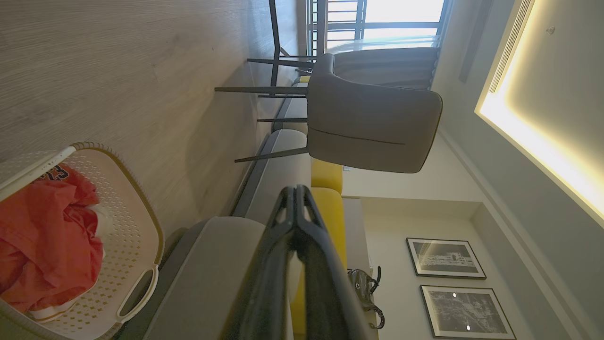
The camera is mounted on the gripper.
depth from camera for point (330, 186) Maybe 2411 millimetres.
Estimate, in the real 3D scene, the distance from point (356, 190) to point (144, 146). 2435 millimetres
What is the direct line distance between point (122, 47) and point (161, 252)? Roughly 503 millimetres in a straight line.
Figure out whether point (356, 190) or point (63, 259) is nearer the camera. Point (63, 259) is closer to the camera.
Guess how far point (161, 252) is from the lens. It's 482 millimetres away.
Range to point (122, 47)? Close to 550 millimetres.
